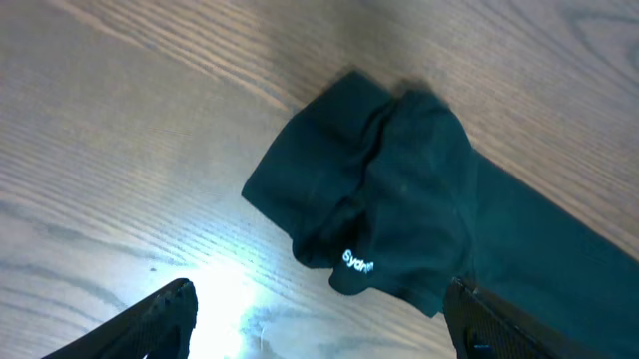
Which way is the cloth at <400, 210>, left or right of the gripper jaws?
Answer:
Right
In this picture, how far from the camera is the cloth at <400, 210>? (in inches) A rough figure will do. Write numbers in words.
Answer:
Thirteen inches
